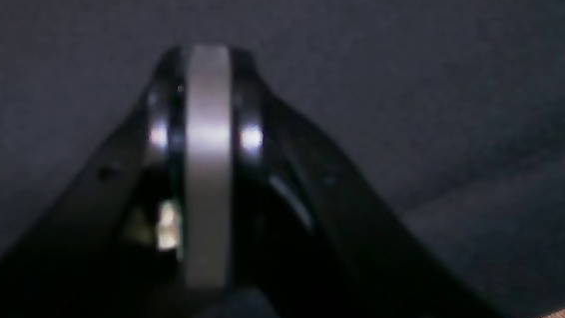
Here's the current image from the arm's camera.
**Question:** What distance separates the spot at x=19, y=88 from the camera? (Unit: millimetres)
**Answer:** 204 millimetres

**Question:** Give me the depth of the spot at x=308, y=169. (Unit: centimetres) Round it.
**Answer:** 8 centimetres

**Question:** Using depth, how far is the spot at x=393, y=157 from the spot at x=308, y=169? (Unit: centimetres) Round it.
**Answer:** 14 centimetres

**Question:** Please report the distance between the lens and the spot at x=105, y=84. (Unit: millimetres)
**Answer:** 207 millimetres

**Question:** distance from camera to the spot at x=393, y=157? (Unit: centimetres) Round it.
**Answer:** 22 centimetres

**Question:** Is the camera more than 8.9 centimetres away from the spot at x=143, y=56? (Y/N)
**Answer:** Y

